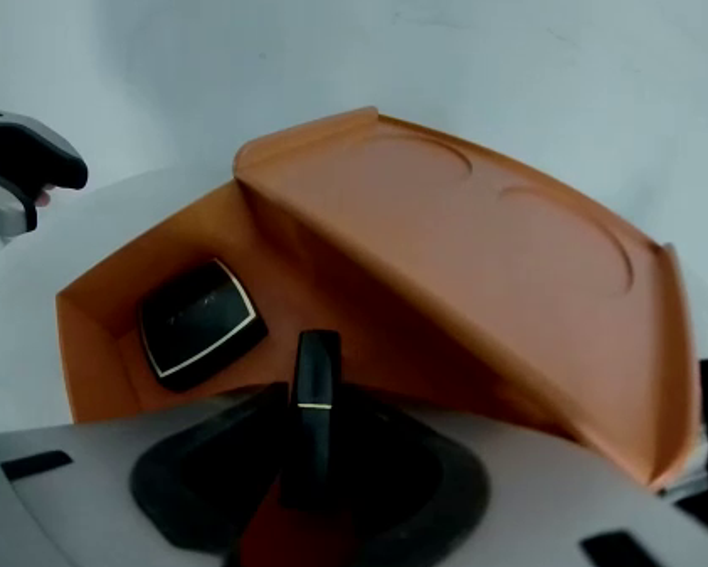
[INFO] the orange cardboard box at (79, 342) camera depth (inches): 3.3
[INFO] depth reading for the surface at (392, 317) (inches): 4.7
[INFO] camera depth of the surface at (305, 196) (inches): 4.8
